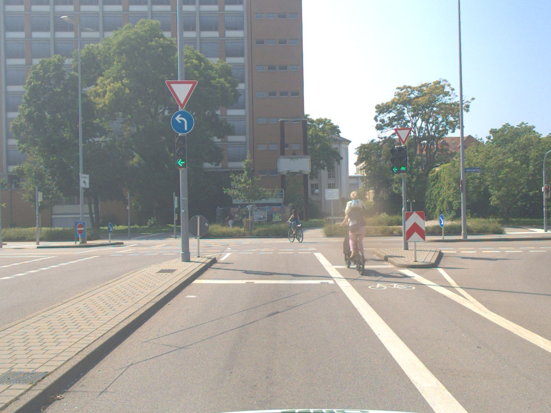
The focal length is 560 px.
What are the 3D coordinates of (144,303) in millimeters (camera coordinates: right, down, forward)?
(-1923, 1361, 8255)

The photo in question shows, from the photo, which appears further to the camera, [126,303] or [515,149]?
[515,149]

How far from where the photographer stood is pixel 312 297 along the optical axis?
943cm

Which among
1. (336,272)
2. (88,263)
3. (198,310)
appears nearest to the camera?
(198,310)

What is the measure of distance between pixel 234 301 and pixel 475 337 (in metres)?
4.02

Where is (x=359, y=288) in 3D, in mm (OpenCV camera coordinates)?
(1580, 1470, 10447)

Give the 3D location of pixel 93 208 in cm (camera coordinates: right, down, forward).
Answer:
(-2182, 21, 6771)

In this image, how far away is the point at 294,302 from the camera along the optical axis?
8990mm

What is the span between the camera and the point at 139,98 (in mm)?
51896

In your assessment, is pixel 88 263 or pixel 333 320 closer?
pixel 333 320

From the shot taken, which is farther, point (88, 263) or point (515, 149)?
point (515, 149)

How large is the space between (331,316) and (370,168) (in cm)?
7049

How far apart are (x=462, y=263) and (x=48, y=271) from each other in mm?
10996

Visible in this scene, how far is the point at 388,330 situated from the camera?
273 inches

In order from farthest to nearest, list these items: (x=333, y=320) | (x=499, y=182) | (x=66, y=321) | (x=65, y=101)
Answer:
(x=65, y=101)
(x=499, y=182)
(x=333, y=320)
(x=66, y=321)

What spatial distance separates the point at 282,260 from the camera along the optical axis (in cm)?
1641

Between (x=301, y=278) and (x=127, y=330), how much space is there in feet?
18.8

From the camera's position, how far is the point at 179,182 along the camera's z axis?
53.4 m

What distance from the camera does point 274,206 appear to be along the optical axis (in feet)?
171

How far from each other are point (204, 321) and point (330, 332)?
1.76m

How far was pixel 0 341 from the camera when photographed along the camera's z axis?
19.4ft

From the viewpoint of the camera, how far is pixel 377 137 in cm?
7262

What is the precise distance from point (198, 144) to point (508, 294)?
4751 centimetres
